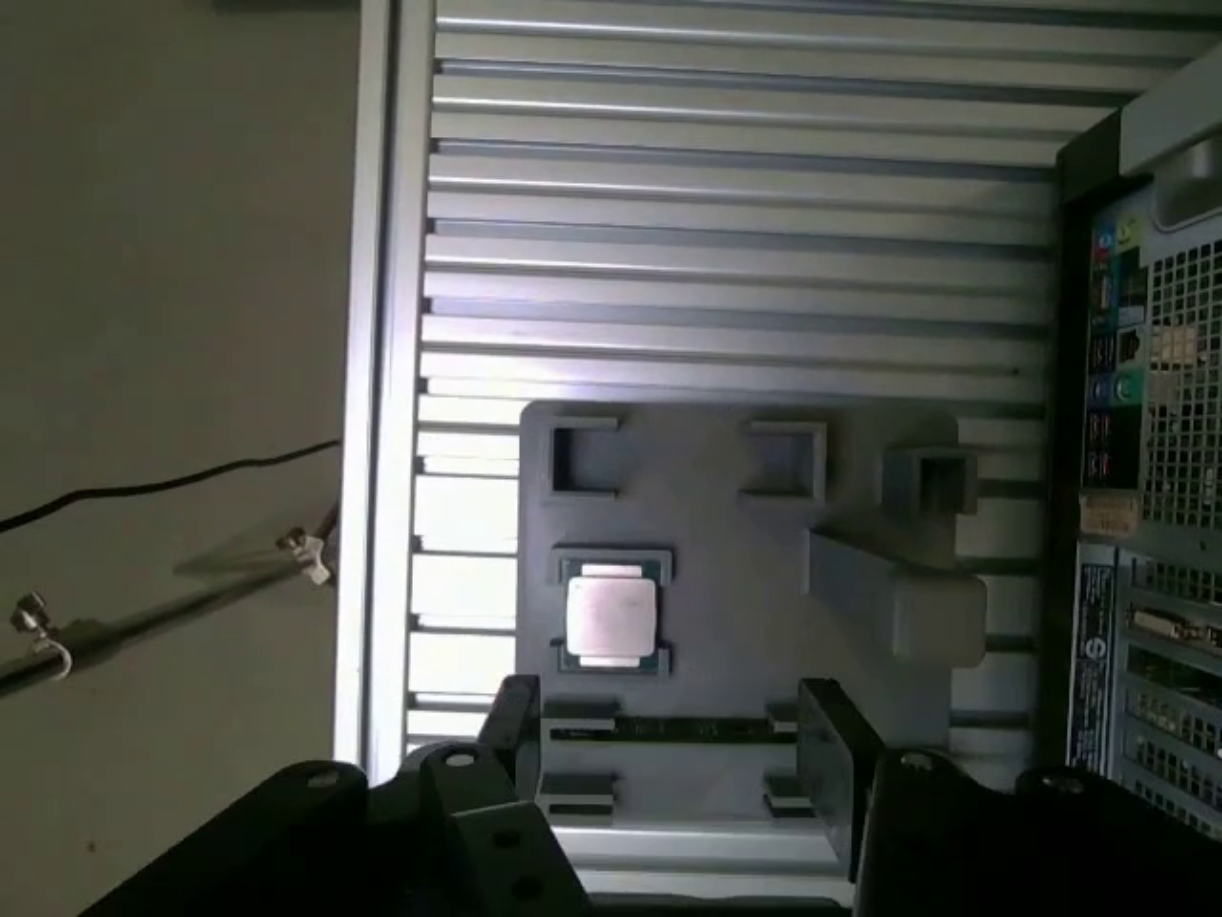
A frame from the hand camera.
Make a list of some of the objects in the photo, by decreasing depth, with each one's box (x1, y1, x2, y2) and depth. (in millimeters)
1. black metal rod: [0, 562, 300, 697]; 484 mm
2. gray plastic tray: [516, 403, 974, 820]; 374 mm

